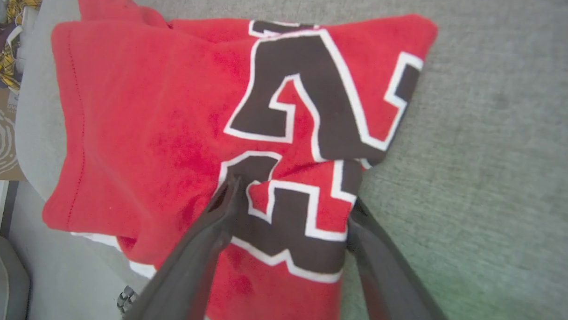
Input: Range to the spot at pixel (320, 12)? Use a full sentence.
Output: The spot at pixel (320, 12) sits 9.8 cm from the camera.
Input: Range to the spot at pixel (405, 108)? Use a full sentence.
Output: The spot at pixel (405, 108) sits 8.1 cm from the camera.
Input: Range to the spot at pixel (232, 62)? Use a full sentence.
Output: The spot at pixel (232, 62) sits 11.3 cm from the camera.
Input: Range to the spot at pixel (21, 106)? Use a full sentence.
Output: The spot at pixel (21, 106) sits 30.5 cm from the camera.
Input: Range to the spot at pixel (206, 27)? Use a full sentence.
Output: The spot at pixel (206, 27) sits 12.3 cm from the camera.
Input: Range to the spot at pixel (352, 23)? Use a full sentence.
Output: The spot at pixel (352, 23) sits 8.8 cm from the camera.
